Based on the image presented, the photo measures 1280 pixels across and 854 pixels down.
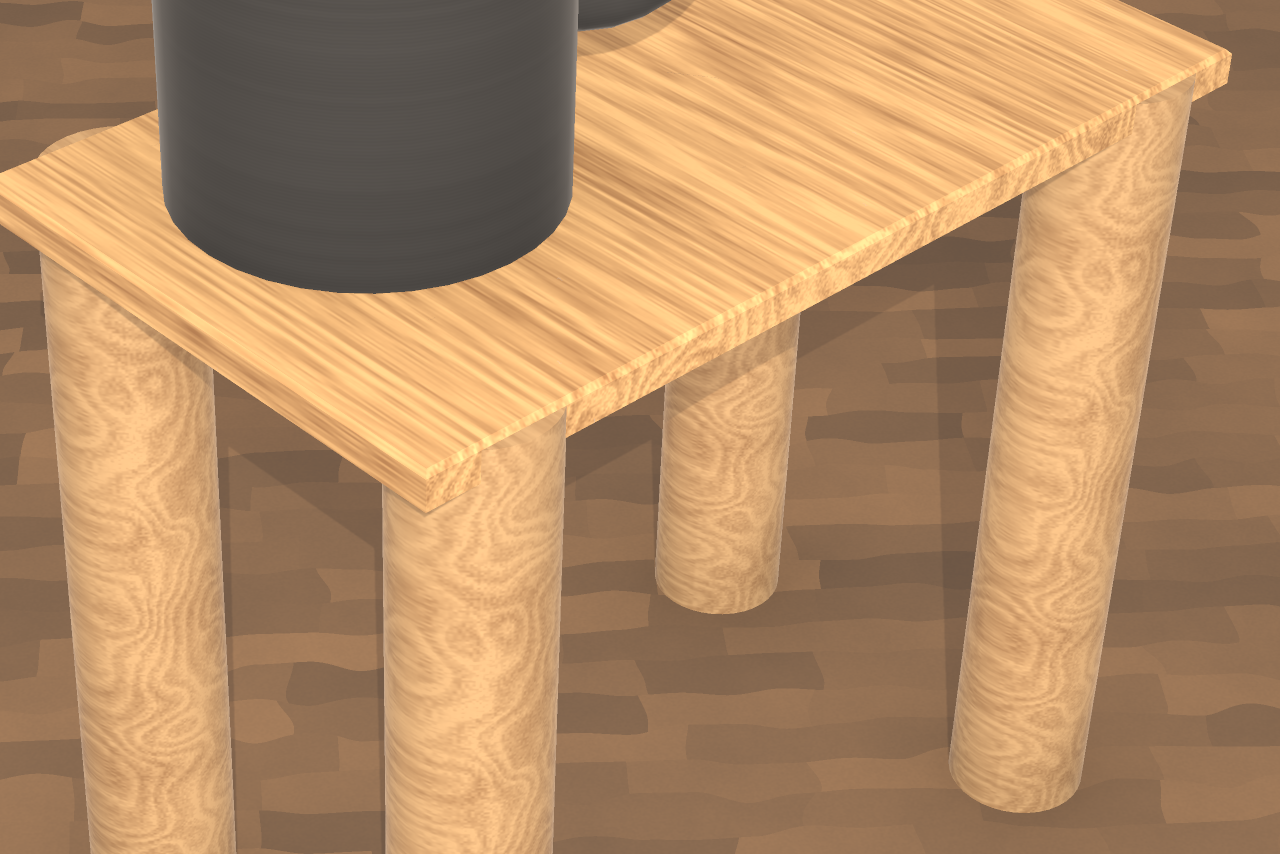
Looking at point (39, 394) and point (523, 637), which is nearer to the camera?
point (523, 637)

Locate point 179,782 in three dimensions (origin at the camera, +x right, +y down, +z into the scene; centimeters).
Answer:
(-8.5, 6.6, 57.7)

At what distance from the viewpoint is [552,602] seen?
1.578 ft

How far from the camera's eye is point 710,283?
0.491 m

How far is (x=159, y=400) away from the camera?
52.7 cm

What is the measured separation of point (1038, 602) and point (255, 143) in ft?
0.686

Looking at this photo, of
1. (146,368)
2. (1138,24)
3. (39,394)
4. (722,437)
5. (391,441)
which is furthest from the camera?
(39,394)

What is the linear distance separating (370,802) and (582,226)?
0.587 feet

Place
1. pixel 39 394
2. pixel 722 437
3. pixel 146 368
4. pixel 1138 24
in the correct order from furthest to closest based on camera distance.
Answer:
1. pixel 39 394
2. pixel 722 437
3. pixel 1138 24
4. pixel 146 368

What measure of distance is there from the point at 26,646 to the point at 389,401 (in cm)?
23.8

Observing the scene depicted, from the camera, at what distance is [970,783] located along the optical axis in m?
0.645

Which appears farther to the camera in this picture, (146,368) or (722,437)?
(722,437)

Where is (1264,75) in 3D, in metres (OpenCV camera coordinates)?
(0.181, -0.102, 0.905)

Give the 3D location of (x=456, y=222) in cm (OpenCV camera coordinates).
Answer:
(-2.8, -3.2, 48.2)

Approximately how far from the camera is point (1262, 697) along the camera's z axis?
2.219ft

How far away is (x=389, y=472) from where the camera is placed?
0.454 meters

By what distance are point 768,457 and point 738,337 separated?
0.184 meters

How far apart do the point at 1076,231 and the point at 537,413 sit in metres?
0.142

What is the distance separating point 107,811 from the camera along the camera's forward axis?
583mm

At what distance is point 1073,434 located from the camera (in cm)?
58.7

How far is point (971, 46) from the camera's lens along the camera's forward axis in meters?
0.559

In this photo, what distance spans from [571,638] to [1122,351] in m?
0.160
